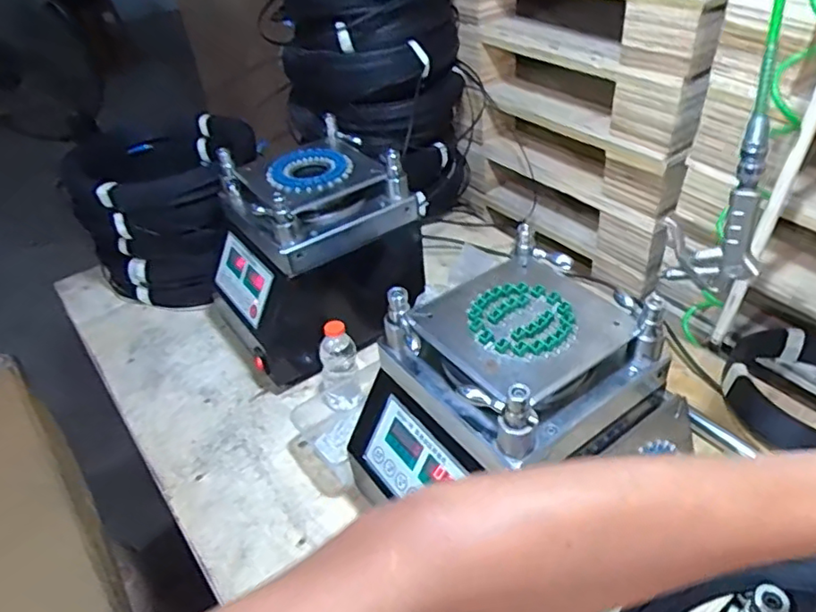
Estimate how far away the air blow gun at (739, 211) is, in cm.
56.5
